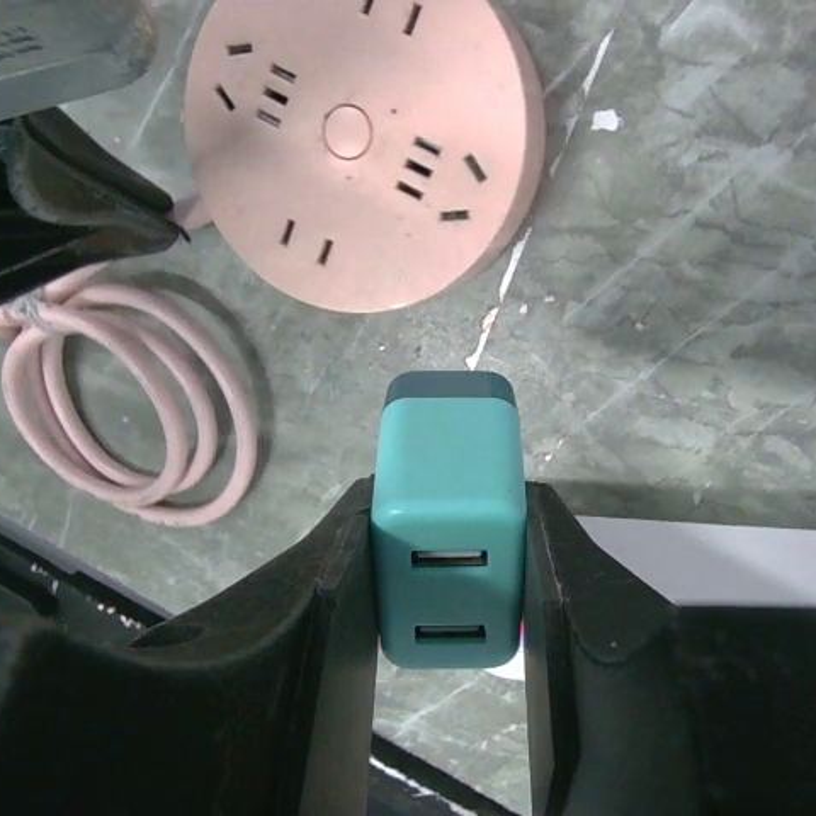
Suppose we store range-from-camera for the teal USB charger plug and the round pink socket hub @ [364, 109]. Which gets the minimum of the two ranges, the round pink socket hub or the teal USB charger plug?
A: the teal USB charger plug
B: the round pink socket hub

A

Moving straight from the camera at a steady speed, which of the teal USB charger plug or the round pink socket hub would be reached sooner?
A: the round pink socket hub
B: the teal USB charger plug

B

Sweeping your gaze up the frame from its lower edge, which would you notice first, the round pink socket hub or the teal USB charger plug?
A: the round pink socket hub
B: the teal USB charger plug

B

